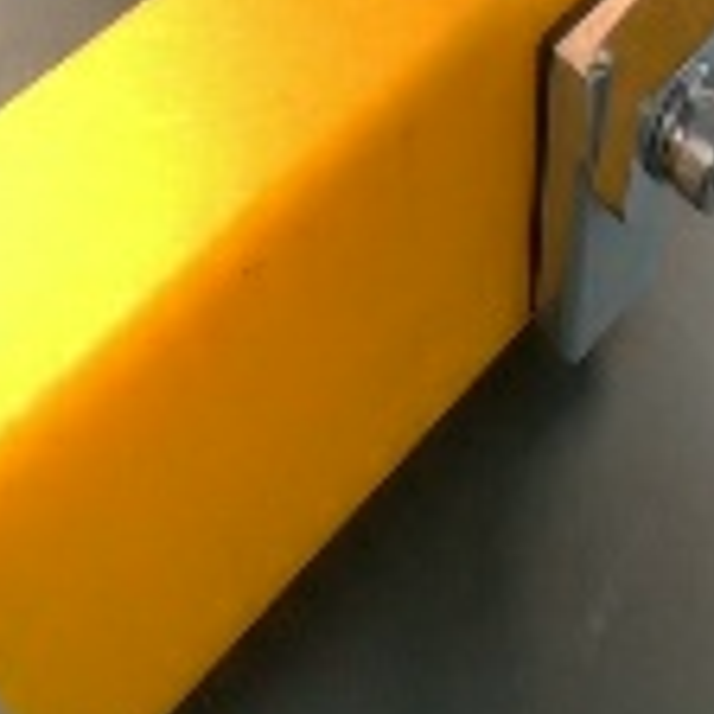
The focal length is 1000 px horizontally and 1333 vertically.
What's the depth of point column 207, row 627 in this frame (cm)?
Answer: 11.0
How far does point column 321, row 564 lie from the point of view of this shot (cm)?
Answer: 13.7
Distance of point column 98, row 710 from the lens (cm)?
Answer: 10.4
Range to point column 647, row 678 (cm)?
Answer: 12.3
How far is point column 634, row 54 from where the picture was taken (cm)?
Answer: 10.3
Calculate the distance from point column 647, row 678 to point column 634, row 54. (in cm)
Answer: 5.9
Estimate how far from the lens point column 66, row 22 is. (in cm)
Answer: 20.0
